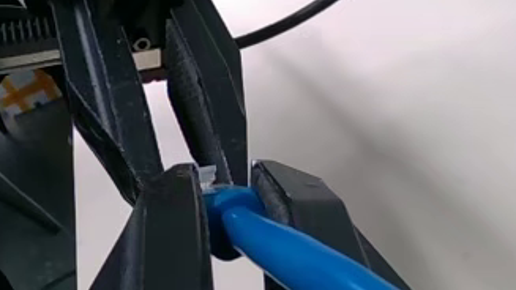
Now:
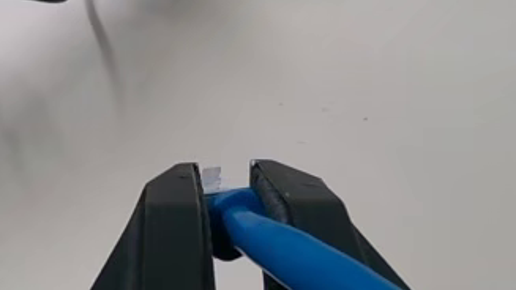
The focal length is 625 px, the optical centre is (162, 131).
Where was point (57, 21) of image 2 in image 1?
hidden
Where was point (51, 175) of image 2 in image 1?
hidden
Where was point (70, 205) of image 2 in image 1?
hidden
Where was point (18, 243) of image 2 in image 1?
hidden
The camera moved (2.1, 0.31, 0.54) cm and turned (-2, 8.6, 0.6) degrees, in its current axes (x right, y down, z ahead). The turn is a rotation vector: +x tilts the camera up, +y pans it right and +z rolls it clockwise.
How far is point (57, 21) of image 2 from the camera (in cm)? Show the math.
In image 1: hidden, so can't triangulate
Depth ≈ 38.6 cm
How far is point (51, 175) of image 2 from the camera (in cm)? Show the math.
In image 1: hidden, so can't triangulate
Depth ≈ 28.7 cm
